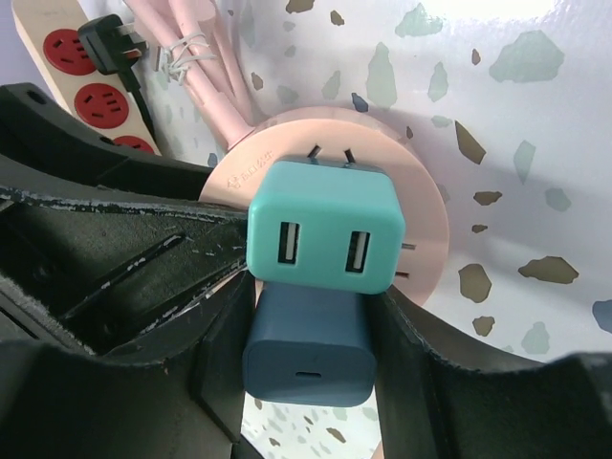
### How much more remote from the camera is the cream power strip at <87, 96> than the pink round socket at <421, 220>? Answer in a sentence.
Measured from the camera, the cream power strip at <87, 96> sits behind the pink round socket at <421, 220> by 5.5 in.

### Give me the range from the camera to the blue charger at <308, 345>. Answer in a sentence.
The camera is separated from the blue charger at <308, 345> by 4.4 in.

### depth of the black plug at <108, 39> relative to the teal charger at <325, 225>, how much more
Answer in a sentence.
The difference in camera distance, the black plug at <108, 39> minus the teal charger at <325, 225>, is 6.5 in.

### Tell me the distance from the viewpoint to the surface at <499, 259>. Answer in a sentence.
The surface at <499, 259> has a depth from the camera of 6.0 in.

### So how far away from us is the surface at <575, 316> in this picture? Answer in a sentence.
In camera coordinates, the surface at <575, 316> has a depth of 5.5 in.

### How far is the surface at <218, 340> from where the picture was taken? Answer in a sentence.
From where the picture was taken, the surface at <218, 340> is about 3.4 in away.

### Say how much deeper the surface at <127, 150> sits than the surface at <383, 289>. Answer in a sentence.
Subtracting the depth of the surface at <383, 289> from that of the surface at <127, 150> gives 2.2 in.

